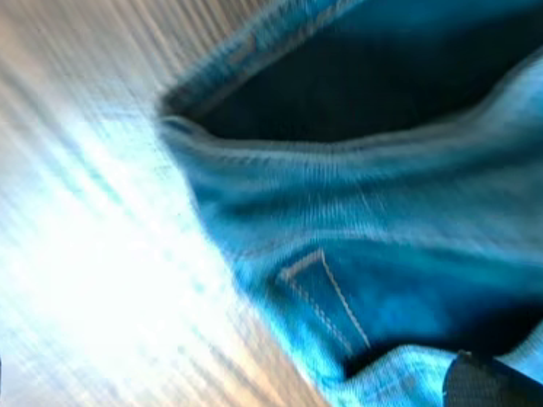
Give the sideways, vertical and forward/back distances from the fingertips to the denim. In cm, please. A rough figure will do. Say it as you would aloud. right by five centimetres, up by three centimetres and forward by four centimetres
